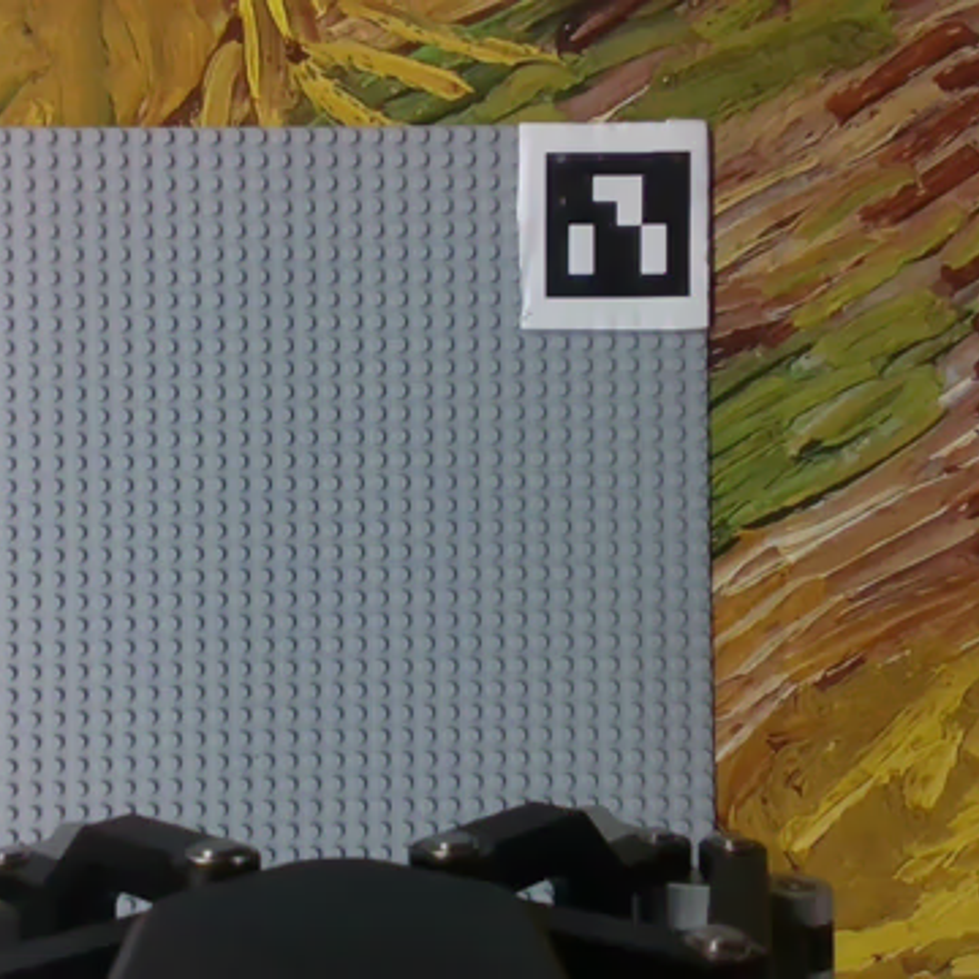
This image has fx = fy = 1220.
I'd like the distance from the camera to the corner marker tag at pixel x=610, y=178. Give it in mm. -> It's roughly 422 millimeters from the lens.
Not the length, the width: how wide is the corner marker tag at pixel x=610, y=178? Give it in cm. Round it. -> Just about 6 centimeters.
